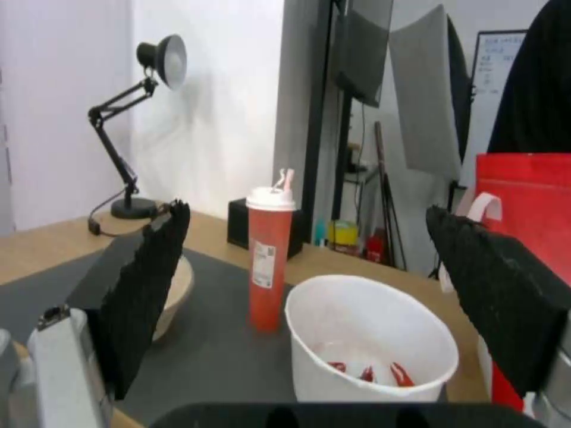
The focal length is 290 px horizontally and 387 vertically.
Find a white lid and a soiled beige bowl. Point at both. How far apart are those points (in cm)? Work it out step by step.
White lid: at (262, 198), depth ~ 48.5 cm
Soiled beige bowl: at (183, 280), depth ~ 52.1 cm
Offset in the image plane ~ 18.4 cm
Depth offset = 52.1 - 48.5 = 3.6 cm
Straight-line distance = sqrt(offset in the image plane**2 + depth offset**2) = sqrt(18.4**2 + 3.6**2) = 18.7 cm
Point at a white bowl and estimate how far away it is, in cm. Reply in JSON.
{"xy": [355, 321], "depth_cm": 50.5}
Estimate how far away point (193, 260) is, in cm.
74.2
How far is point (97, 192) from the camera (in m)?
1.220
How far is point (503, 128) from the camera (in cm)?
109.6
